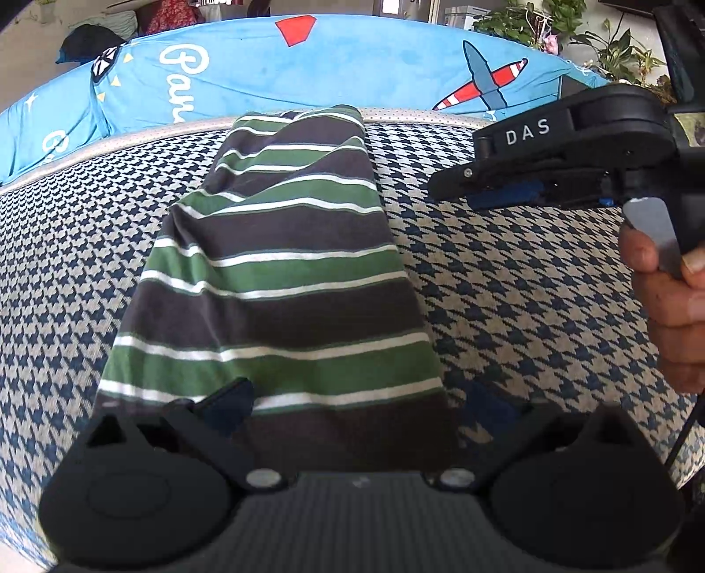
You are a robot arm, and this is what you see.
- depth at the spot at pixel column 141, row 402: 136mm.
- depth at the spot at pixel column 335, row 205: 246mm.
- depth at the spot at pixel column 121, row 481: 45mm.
- depth at the spot at pixel column 255, row 219: 226mm.
- depth at the spot at pixel column 205, row 383: 153mm.
